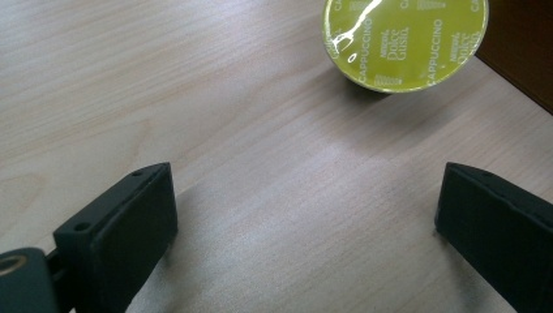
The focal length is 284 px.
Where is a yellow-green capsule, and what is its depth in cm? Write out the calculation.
Location: (406, 39)
Endpoints: (326, 47), (477, 47)
Size in pixels = 477 − 326 = 151 px
Actual size ≈ 5.0 cm
Distance from the camera = focal length × actual size / size in pixels = 284 × 5.0 / 151 = 9.4 cm
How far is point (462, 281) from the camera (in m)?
0.098
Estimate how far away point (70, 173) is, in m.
0.114
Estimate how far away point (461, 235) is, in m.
0.081
